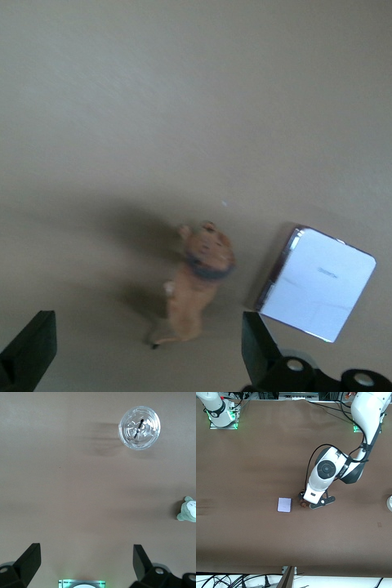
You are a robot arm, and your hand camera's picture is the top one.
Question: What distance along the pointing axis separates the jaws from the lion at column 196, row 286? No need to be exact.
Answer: Approximately 5 cm.

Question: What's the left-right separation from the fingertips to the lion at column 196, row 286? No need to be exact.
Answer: 3 cm to the right.

